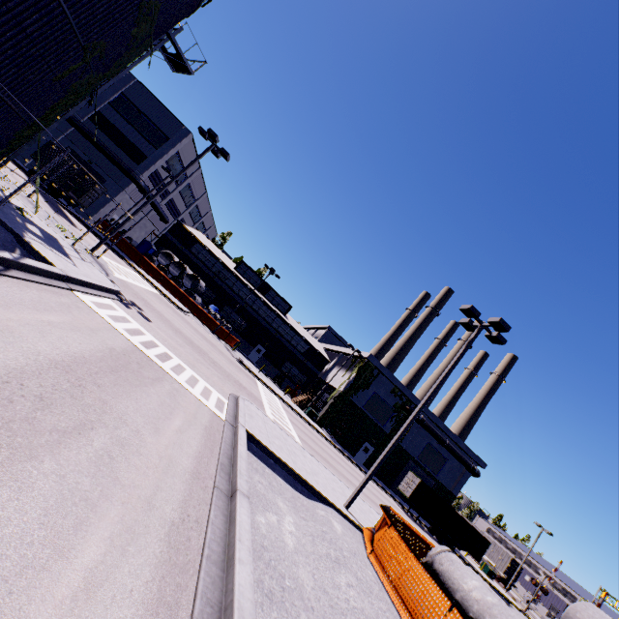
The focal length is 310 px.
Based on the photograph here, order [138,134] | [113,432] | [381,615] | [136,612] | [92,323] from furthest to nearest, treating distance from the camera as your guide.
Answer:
[138,134] > [92,323] > [381,615] > [113,432] > [136,612]

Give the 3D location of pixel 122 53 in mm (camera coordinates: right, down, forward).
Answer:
(-7620, -10416, 12602)

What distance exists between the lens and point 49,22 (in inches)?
360

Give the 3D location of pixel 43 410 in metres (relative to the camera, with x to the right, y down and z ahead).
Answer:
(-3.81, 1.45, 4.43)

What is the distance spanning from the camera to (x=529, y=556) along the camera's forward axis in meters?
69.6

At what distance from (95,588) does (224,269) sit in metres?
43.9

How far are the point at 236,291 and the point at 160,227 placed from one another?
16101mm

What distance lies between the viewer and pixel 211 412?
10.4 m

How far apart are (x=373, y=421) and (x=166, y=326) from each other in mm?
29615

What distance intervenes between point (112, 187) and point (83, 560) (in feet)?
128

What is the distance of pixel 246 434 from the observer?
10.1 metres

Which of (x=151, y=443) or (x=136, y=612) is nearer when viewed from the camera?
(x=136, y=612)

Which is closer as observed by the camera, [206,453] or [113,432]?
[113,432]

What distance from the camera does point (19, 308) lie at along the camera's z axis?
6426 millimetres

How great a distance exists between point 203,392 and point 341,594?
24.9ft

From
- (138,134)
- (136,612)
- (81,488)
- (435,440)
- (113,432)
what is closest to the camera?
(136,612)

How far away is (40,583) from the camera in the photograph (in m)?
2.65

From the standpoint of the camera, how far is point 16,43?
350 inches

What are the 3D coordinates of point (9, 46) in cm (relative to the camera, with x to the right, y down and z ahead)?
(-856, -748, 882)

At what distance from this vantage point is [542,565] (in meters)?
66.8

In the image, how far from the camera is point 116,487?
14.0 ft

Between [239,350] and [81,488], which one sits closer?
[81,488]

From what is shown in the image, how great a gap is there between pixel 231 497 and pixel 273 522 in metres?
2.00
